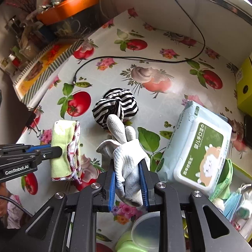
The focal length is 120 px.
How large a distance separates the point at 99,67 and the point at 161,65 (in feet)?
0.538

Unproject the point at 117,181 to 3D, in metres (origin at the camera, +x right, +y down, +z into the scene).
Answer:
(-0.008, 0.050, 0.099)

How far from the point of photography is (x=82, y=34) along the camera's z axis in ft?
1.250

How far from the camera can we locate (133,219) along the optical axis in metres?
0.169

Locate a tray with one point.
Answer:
(245, 184)

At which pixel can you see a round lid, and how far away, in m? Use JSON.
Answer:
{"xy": [146, 230], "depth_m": 0.115}

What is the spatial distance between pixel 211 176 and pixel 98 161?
0.193 m

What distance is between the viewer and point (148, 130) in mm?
221

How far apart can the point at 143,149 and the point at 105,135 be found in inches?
3.06

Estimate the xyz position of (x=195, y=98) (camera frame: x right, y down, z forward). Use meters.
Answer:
(0.155, -0.064, 0.230)

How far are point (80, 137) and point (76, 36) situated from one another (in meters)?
0.439

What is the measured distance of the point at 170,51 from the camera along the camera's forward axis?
289 millimetres

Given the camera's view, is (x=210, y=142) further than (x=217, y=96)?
No

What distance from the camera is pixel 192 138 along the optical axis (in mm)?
142

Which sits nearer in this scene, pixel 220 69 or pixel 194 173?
pixel 194 173

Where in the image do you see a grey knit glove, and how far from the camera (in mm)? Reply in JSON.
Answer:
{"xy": [127, 153], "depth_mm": 106}

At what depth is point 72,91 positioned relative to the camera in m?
0.282

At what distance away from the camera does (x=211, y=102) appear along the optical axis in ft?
0.726

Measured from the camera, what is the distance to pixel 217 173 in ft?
0.391

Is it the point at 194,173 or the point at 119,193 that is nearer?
the point at 119,193
